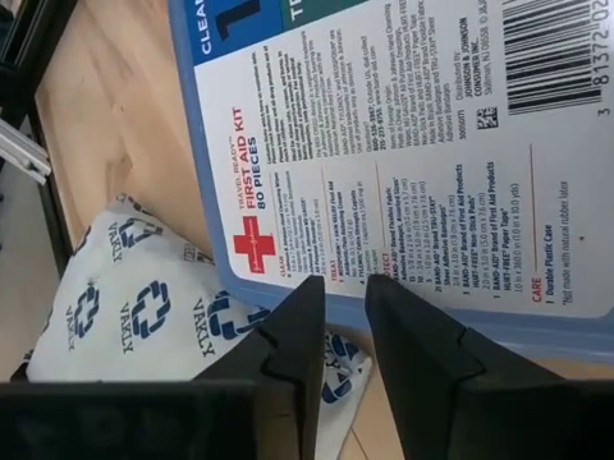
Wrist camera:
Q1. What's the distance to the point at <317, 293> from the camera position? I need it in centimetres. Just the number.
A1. 9.4

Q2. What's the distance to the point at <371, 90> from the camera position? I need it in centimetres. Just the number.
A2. 11.9

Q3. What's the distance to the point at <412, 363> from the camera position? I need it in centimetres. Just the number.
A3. 7.8

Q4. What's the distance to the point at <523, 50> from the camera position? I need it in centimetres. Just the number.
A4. 9.4

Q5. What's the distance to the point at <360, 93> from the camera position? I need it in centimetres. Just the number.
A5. 12.1

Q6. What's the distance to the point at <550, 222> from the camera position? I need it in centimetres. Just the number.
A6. 9.6

